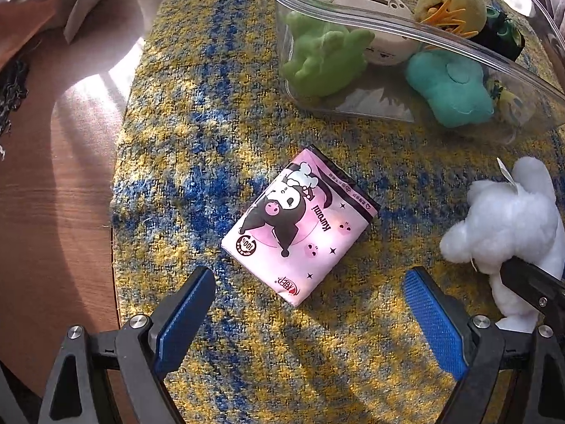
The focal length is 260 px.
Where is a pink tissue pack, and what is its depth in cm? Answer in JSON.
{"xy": [298, 227], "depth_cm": 12.8}
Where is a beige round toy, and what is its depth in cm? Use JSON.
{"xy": [374, 1], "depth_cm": 14.3}
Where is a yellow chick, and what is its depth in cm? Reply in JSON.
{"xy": [454, 8], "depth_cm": 11.9}
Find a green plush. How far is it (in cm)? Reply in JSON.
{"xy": [321, 50], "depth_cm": 12.3}
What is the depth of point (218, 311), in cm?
14.2
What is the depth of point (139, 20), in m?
0.17
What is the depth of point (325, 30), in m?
0.12
